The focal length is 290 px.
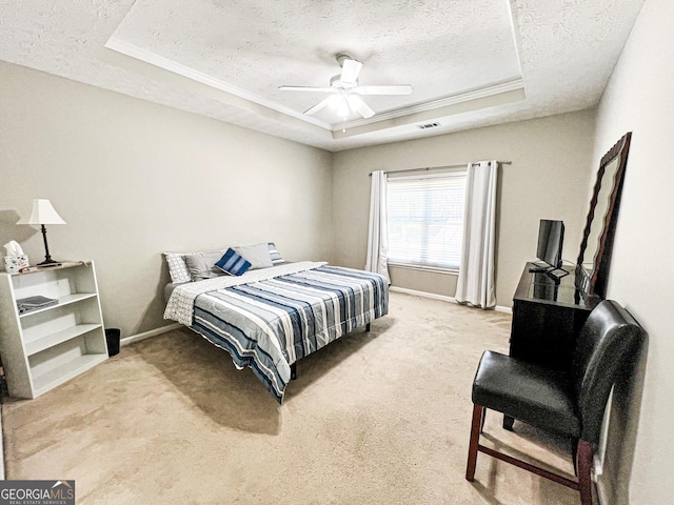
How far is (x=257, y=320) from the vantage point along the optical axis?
207 centimetres

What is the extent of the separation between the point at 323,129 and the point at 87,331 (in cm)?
371

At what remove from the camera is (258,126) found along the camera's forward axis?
12.6ft

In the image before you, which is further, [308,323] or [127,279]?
[127,279]

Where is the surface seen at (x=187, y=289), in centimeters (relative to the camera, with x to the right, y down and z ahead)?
(-144, 36, 275)

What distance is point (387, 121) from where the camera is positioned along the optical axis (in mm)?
3877

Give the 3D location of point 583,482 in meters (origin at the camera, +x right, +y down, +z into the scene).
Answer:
(1.04, 0.97, 1.20)

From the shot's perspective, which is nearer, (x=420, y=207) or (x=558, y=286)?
(x=558, y=286)

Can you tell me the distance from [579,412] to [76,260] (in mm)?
3767

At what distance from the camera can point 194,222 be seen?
11.5 feet

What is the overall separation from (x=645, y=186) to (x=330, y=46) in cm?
222

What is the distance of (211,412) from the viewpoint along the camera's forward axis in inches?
77.2

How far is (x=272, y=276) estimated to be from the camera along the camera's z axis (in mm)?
3326

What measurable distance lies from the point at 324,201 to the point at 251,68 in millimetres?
2824

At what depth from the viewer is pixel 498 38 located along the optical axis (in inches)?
86.0

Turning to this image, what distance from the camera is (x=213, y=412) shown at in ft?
6.44

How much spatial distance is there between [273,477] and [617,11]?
3.14 meters

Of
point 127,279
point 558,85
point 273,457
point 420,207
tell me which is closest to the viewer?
point 273,457

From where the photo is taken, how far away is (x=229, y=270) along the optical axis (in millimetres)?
3406

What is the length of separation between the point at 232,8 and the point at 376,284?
261cm

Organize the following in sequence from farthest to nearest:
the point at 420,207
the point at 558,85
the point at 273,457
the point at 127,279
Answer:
the point at 420,207
the point at 127,279
the point at 558,85
the point at 273,457

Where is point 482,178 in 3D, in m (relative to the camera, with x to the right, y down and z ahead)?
(1.93, -0.98, 3.78)

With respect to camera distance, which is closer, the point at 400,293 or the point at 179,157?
the point at 179,157
